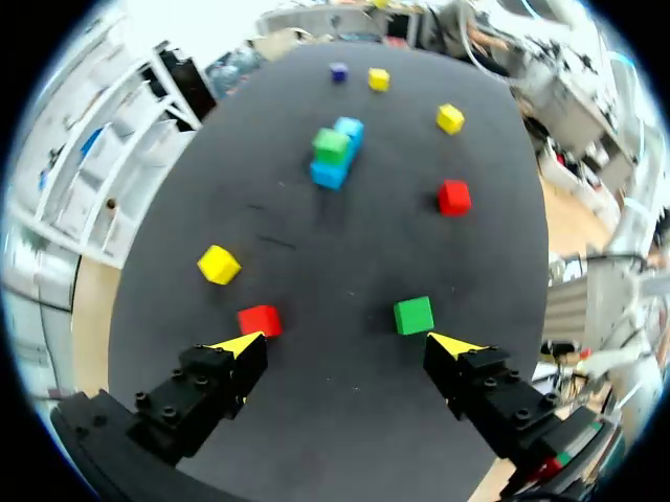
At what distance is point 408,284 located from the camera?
0.22 meters

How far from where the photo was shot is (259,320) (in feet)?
0.63

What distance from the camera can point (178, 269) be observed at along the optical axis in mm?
242

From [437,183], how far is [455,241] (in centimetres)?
8.1

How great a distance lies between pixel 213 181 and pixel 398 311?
0.32 meters

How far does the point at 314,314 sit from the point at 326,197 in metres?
0.14

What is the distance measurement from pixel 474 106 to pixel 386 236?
1.225 feet

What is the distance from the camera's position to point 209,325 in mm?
219

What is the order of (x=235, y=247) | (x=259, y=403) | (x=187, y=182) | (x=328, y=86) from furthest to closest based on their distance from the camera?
(x=328, y=86), (x=187, y=182), (x=235, y=247), (x=259, y=403)

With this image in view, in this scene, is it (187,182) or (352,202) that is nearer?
(352,202)

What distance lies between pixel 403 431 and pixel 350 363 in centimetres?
10.3

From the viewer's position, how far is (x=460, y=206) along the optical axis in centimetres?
21.9

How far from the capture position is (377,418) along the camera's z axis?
0.594 ft

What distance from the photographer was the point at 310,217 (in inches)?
9.96

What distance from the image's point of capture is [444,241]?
0.23 m

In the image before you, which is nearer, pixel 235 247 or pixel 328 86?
pixel 235 247

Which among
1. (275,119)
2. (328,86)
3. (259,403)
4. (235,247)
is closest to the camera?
(259,403)

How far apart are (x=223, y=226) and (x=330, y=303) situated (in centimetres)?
17.3

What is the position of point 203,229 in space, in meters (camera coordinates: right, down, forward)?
(-0.195, -0.036, 0.258)

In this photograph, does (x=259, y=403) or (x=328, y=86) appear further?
(x=328, y=86)

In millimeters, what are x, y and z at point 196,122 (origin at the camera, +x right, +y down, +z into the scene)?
(-1081, -967, 1111)

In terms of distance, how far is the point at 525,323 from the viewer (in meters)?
0.20

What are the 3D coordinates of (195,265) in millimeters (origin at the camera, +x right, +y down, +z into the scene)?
(-198, 12, 243)
